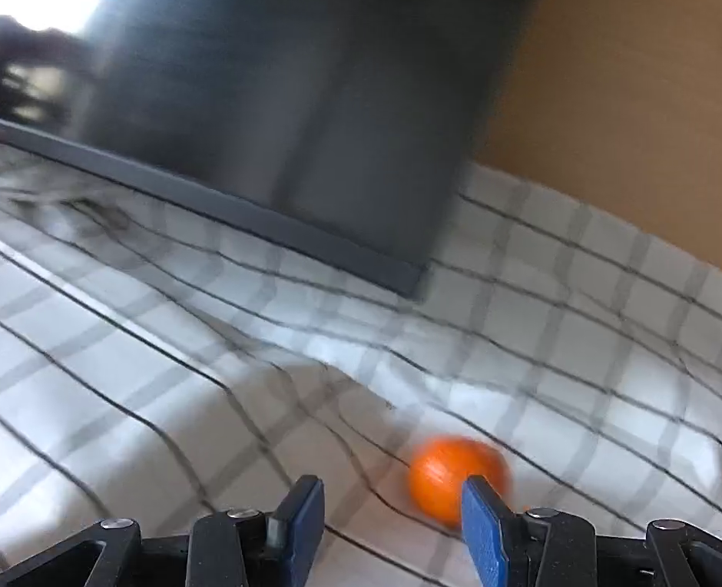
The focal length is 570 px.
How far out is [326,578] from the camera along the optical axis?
19.9 centimetres

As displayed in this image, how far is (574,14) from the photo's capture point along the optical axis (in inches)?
14.06

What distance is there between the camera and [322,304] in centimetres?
37.7

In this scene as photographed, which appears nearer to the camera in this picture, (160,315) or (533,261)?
(160,315)

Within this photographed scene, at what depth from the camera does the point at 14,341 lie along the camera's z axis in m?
0.213

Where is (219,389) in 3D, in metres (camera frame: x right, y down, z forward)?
(-0.057, 0.038, 0.223)

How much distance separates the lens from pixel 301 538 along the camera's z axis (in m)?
0.101

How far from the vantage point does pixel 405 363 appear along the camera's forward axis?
0.337m

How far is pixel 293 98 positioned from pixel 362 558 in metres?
0.225

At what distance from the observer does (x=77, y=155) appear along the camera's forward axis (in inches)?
13.51

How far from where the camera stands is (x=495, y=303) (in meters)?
0.353

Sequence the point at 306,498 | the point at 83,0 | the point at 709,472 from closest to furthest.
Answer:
the point at 306,498 < the point at 709,472 < the point at 83,0

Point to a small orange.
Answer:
[448,475]

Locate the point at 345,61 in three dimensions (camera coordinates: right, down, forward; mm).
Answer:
(-9, -120, 281)

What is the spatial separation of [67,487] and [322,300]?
0.239 metres

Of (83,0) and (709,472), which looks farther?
(83,0)

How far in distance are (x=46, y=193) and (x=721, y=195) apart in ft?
1.653

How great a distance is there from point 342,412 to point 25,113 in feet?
1.039
